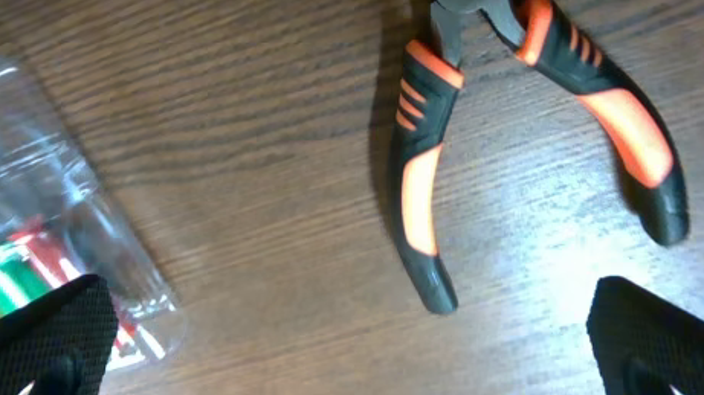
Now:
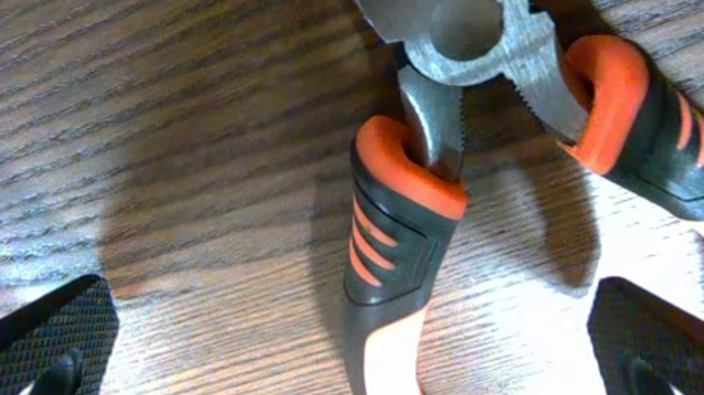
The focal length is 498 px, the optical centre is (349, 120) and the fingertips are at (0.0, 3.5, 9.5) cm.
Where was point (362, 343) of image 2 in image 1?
[402, 171]
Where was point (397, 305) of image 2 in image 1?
[424, 143]
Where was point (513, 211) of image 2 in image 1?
[491, 108]
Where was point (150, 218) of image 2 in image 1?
[278, 102]
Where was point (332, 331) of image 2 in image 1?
[377, 192]
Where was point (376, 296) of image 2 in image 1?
[412, 138]
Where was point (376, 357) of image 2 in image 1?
[409, 181]
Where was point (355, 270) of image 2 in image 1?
[400, 124]
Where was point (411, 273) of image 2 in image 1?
[432, 122]
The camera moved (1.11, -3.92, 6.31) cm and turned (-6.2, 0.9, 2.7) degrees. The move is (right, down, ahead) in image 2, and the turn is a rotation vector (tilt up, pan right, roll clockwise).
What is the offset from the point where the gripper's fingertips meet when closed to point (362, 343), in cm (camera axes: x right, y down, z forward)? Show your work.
Match in image 1: (402, 171)
Lens distortion: small
With the camera's turn undone = (402, 171) rotated by (6.2, -0.9, -2.7) degrees = (395, 115)
Shift in y = 115 − 343 = -228 px
Pixels from centre = 115 − 120 = -5 px
Depth = (focal length × move down − pixels from centre × move ahead) ÷ shift = (498 × (-3.92) − (-5) × 6.31) ÷ (-228) = (-1952.16 − (-31.55)) ÷ (-228) = -1920.61 ÷ (-228) = 8.4 cm
Right of the camera = (x − centre x) × depth ÷ focal length = (362 − 349) × 8.4 ÷ 498 = 0.2 cm
Down from the camera = (y − centre y) × depth ÷ focal length = (343 − 120) × 8.4 ÷ 498 = 3.8 cm
Offset = (right, down, depth) − fingertips = (0.2, 3.8, 8.4) − (0.0, 3.5, 9.5) = (0.2, 0.3, -1.1) cm
Between the fingers? yes
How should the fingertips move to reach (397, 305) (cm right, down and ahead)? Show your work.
Match in image 1: (424, 143)
Lens distortion: small
With the camera's turn undone = (424, 143) rotated by (6.2, -0.9, -2.7) degrees = (416, 86)
Shift in y = 86 − 305 = -219 px
Pixels from centre = 86 − 120 = -34 px
Depth = (focal length × move down − pixels from centre × move ahead) ÷ shift = (498 × (-3.92) − (-34) × 6.31) ÷ (-219) = (-1952.16 − (-214.54)) ÷ (-219) = -1737.62 ÷ (-219) = 7.9 cm
Right of the camera = (x − centre x) × depth ÷ focal length = (397 − 349) × 7.9 ÷ 498 = 0.8 cm
Down from the camera = (y − centre y) × depth ÷ focal length = (305 − 120) × 7.9 ÷ 498 = 2.9 cm
Offset = (right, down, depth) − fingertips = (0.8, 2.9, 7.9) − (0.0, 3.5, 9.5) = (0.8, -0.6, -1.6) cm
Between the fingers? maybe
